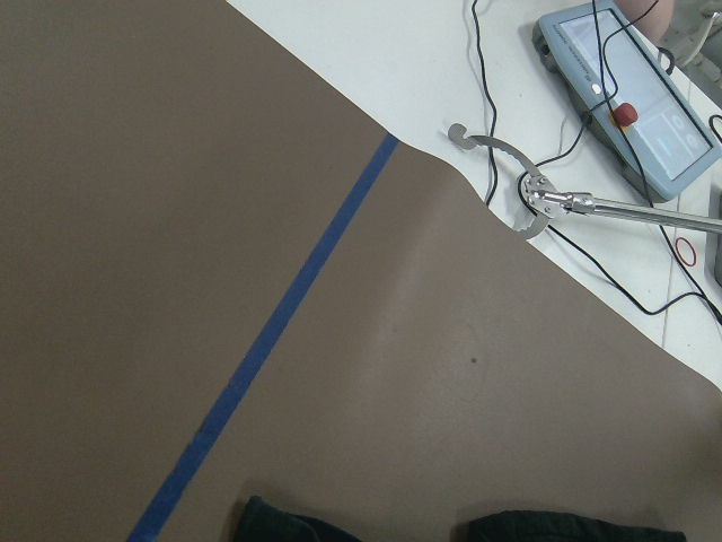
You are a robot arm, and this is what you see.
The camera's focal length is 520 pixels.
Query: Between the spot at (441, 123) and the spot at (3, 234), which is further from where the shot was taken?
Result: the spot at (441, 123)
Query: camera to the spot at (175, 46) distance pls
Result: 12.6 inches
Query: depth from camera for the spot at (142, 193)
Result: 10.9 inches
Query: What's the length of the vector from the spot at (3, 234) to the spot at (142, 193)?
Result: 2.6 inches
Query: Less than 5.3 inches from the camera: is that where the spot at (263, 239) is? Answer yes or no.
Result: no
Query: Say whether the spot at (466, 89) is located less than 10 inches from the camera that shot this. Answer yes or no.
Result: no
